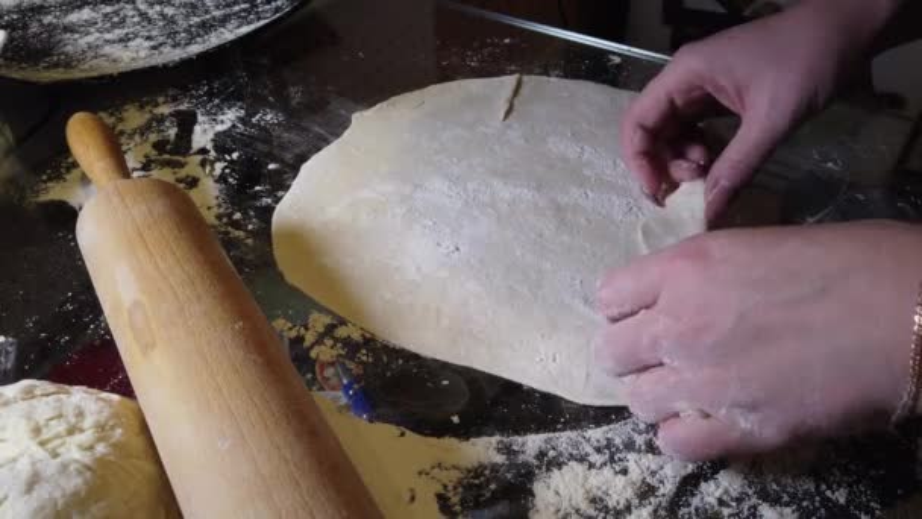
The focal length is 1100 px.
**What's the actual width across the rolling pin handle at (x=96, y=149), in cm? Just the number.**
3

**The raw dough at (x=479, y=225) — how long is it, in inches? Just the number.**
11

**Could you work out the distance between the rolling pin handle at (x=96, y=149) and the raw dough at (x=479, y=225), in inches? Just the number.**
10

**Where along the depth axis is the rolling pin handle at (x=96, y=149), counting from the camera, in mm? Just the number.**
726

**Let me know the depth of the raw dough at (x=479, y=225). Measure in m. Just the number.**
0.75

